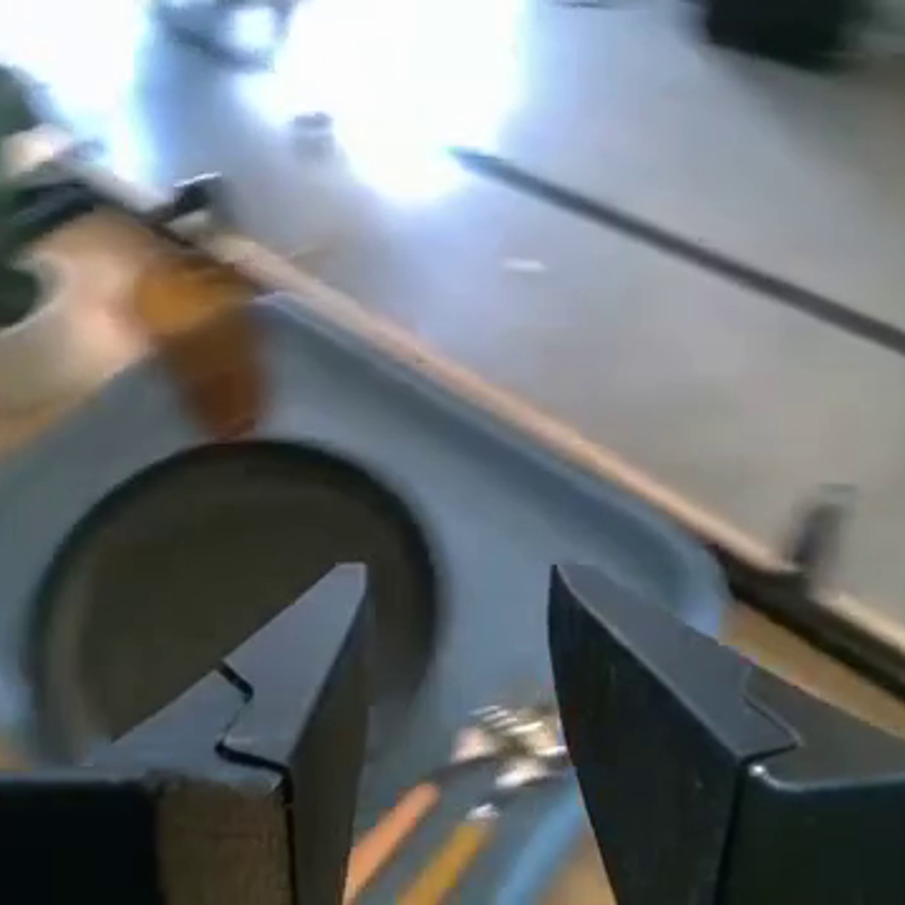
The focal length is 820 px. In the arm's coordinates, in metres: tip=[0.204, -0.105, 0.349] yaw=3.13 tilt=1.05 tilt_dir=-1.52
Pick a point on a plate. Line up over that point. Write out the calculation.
Plate: pixel (213, 593)
Where the gripper would land: below the image
Offset right in the image ≈ -0.159 m
Offset up in the image ≈ 0.204 m
Image right, in the arm's axes = (cos(yaw), sin(yaw)) = (cos(3.13), sin(3.13)) = (-1.000, 0.012)
Image up, in the arm's axes = (-sin(yaw), cos(yaw)) = (-0.012, -1.000)
Move = offset right * image right + offset up * image up = -0.159 * (-1.000, 0.012) + 0.204 * (-0.012, -1.000) = (0.157, -0.206) m
Target = tip + move = (0.204, -0.105) + (0.157, -0.206) = (0.361, -0.311) m
Distance to move = sqrt(0.157^2 + (-0.206)^2) = 0.259 m
Lined up before moving (within 0.02 m)? 0.259 >= 0.02, so no
